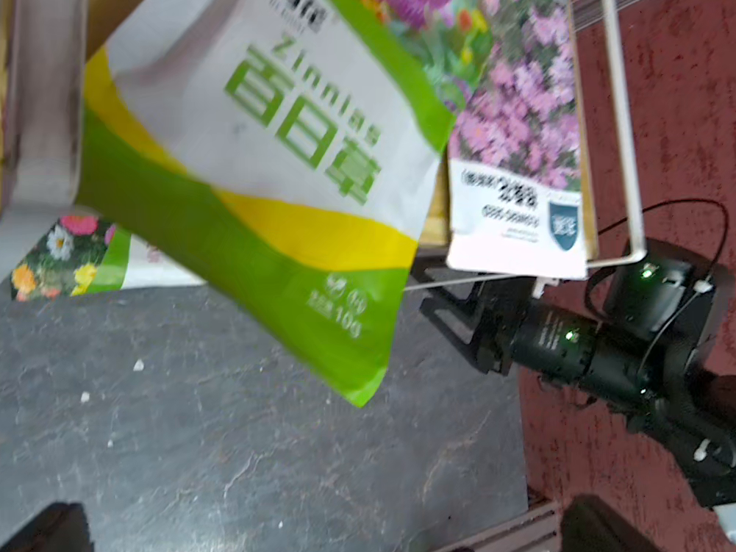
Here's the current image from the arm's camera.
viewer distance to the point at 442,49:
0.201 m
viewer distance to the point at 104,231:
0.269 m
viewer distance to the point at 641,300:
0.377 m
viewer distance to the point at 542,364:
0.424 m
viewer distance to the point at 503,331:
0.410 m
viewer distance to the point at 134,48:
0.123 m
